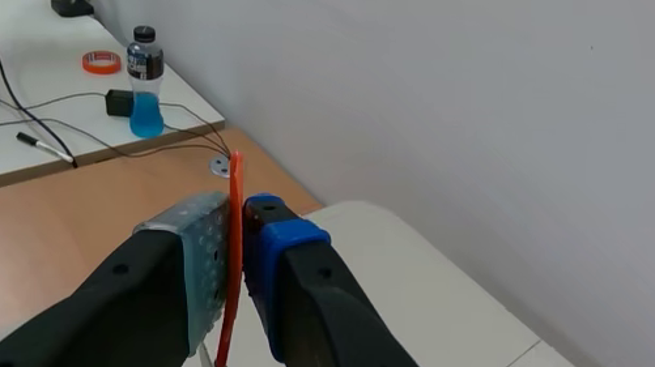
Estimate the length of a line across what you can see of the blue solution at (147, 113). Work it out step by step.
Physical span ≈ 9.1 cm
Edge pixels: (147, 93), (147, 137)
Apparent span = 137 - 93 = 44 px
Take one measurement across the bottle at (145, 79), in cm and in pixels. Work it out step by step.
Physical span ≈ 22.5 cm
Edge pixels: (145, 26), (145, 137)
Apparent span = 137 - 26 = 111 px
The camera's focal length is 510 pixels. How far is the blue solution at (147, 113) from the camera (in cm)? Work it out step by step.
Distance = focal length * physical span / apparent span = 510 * 9.1 / 44 = 105.5 cm
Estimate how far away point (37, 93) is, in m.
1.096
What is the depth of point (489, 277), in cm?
73.0
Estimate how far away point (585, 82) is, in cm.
55.0
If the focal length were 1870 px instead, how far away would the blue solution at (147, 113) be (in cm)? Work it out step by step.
Distance = focal length * physical span / apparent span = 1870 * 9.1 / 44 = 386.8 cm
